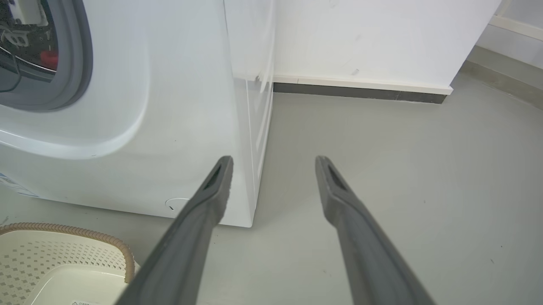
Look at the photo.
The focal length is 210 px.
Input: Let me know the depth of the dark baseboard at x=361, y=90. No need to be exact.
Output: 82 centimetres
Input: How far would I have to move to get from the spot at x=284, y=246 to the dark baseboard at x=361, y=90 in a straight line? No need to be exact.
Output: 66 centimetres
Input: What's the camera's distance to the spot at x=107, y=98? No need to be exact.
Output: 25 centimetres
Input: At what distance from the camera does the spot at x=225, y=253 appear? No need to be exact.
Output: 45 centimetres
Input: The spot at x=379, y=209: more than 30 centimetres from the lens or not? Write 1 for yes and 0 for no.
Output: 1
